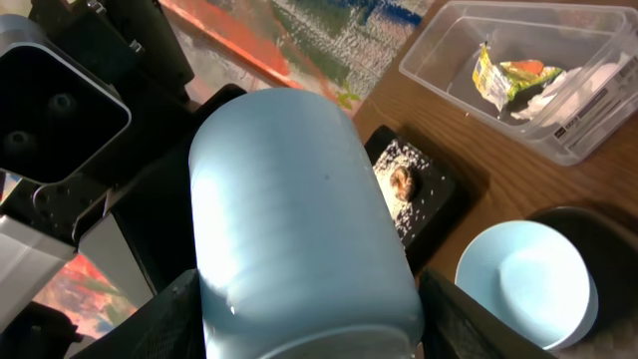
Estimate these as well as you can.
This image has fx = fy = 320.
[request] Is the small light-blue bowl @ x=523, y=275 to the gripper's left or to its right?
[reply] Right
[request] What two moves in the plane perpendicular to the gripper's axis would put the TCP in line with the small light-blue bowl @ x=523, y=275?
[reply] 212 mm right / 157 mm down
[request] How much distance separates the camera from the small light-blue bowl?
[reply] About 330 mm
